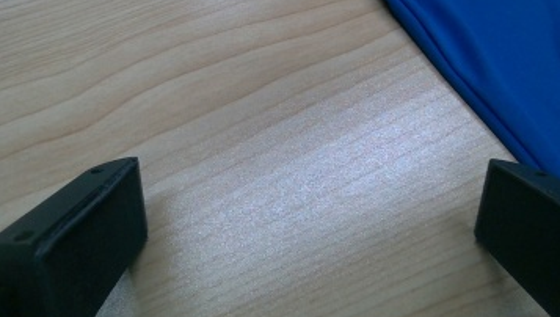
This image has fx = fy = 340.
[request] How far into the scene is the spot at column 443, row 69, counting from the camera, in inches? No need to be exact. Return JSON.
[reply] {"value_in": 5}
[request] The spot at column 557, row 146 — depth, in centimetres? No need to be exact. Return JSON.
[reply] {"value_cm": 11}
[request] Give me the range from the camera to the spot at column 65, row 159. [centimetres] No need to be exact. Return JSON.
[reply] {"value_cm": 11}
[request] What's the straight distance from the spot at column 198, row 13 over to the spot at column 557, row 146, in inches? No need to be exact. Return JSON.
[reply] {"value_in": 5}
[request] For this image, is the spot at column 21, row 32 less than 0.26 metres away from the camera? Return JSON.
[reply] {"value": true}
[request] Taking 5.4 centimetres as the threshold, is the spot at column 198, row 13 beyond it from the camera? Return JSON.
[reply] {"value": true}
